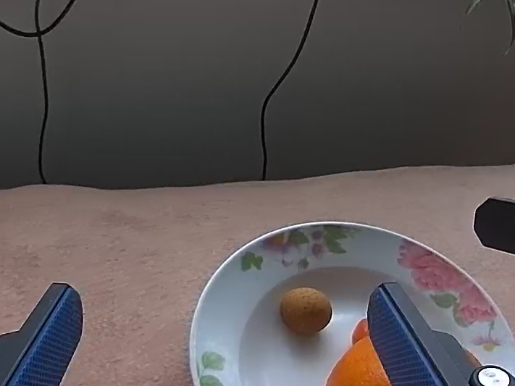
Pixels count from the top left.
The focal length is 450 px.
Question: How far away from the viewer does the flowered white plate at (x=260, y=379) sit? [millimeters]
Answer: Measured from the camera, the flowered white plate at (x=260, y=379) is 200 mm away.

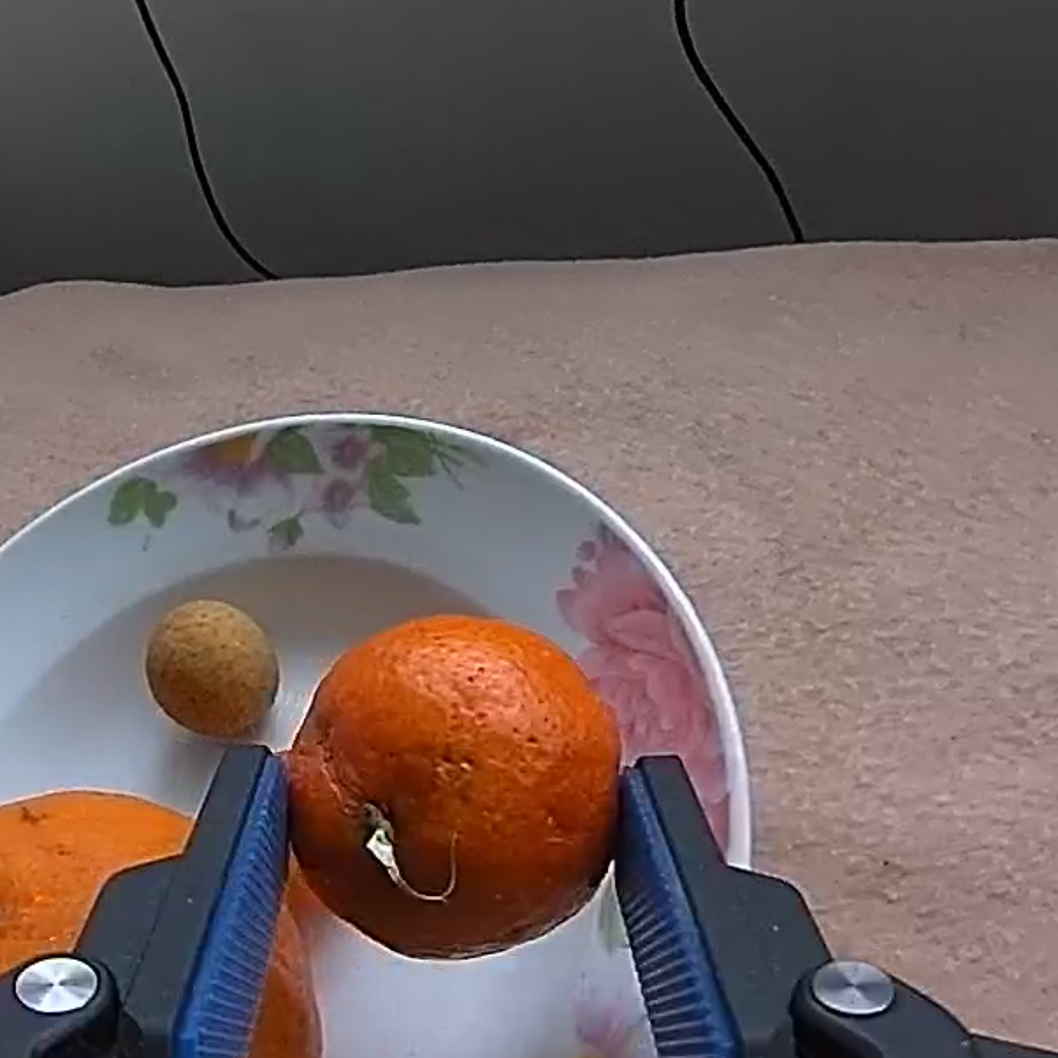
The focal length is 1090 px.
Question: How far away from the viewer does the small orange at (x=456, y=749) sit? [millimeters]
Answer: Measured from the camera, the small orange at (x=456, y=749) is 111 mm away.

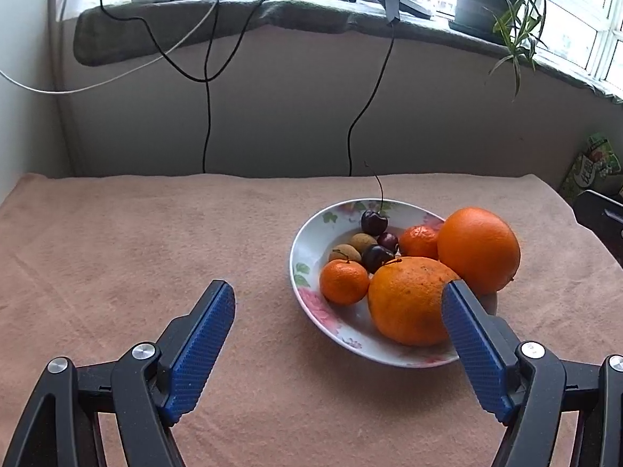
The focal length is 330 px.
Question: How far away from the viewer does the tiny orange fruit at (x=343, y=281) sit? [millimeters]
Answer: Measured from the camera, the tiny orange fruit at (x=343, y=281) is 226 mm away.

